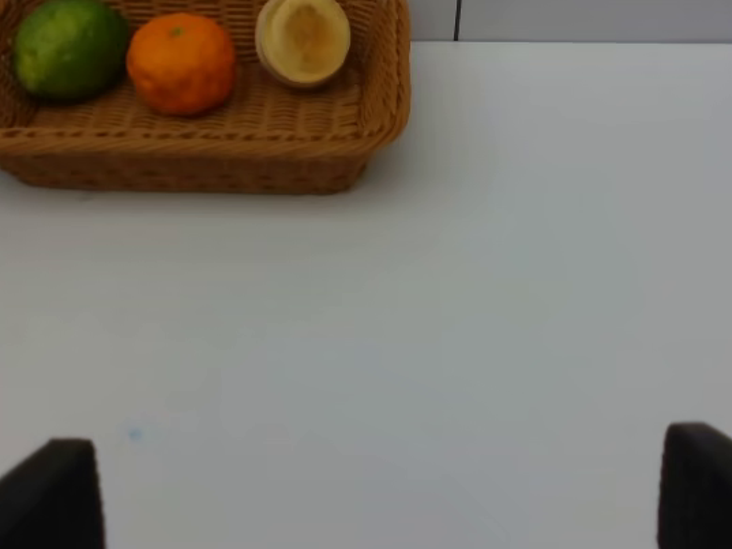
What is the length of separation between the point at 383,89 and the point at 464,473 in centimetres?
29.2

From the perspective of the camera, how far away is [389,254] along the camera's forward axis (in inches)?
21.80

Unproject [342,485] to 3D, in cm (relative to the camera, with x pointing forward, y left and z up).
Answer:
(43.3, 1.2, -10.9)

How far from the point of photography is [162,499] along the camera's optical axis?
426 mm

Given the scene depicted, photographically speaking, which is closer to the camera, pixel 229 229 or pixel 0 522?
pixel 0 522

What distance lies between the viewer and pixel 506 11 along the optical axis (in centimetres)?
72.8

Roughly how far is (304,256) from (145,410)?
0.485ft

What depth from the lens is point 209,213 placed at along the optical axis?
0.577 meters

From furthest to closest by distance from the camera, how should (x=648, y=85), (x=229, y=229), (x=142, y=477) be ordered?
1. (x=648, y=85)
2. (x=229, y=229)
3. (x=142, y=477)

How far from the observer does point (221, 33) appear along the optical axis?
0.632 meters

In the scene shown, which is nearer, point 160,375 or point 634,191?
point 160,375

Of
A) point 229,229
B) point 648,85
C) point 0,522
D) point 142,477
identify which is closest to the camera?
point 0,522

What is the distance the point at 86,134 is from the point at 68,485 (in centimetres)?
46.3

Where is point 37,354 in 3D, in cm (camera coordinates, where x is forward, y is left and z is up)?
(48.9, 19.2, -4.7)

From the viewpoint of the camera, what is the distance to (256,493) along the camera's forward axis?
429 mm

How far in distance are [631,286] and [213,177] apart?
29.0 cm

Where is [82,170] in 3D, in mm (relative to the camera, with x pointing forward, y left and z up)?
(569, 194, 71)

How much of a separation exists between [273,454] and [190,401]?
6.0 centimetres

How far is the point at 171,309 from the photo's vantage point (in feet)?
1.692

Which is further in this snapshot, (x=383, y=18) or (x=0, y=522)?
(x=383, y=18)

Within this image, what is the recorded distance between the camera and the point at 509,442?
45.4 centimetres

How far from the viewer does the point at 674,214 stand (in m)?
0.587

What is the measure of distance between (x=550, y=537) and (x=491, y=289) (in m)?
0.168
